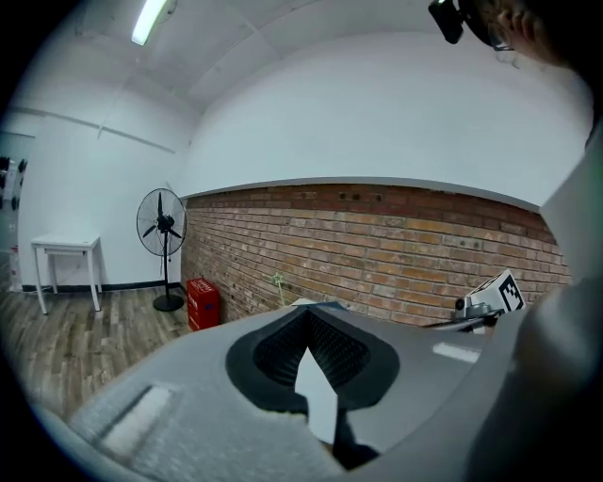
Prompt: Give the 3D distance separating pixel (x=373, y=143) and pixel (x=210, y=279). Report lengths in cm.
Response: About 176.9 centimetres, straight-line.

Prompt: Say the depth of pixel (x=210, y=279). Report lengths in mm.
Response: Looks like 1341 millimetres.

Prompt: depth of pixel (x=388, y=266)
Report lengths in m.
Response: Around 0.625 metres.

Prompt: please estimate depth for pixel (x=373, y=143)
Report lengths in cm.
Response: Close to 54.9 centimetres.

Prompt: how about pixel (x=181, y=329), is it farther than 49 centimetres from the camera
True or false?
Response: true

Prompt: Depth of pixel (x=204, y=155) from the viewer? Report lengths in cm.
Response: Estimated at 134.0 centimetres.

